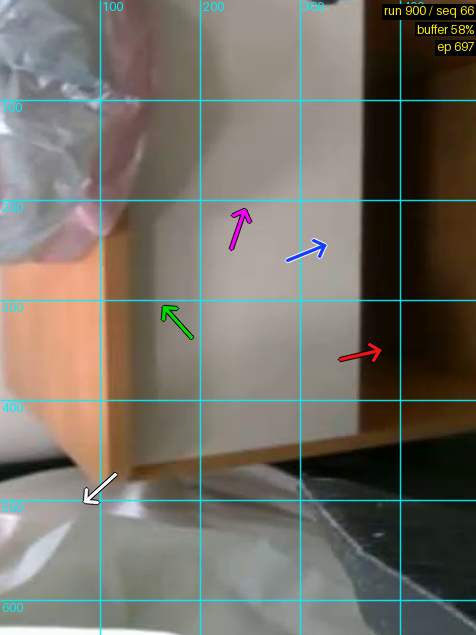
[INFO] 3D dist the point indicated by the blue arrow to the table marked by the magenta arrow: 0.057 m
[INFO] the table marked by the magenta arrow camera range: 0.413 m
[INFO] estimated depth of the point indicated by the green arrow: 0.402 m
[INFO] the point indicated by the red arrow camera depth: 0.782 m
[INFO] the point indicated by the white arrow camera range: 0.525 m
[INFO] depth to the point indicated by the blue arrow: 0.439 m
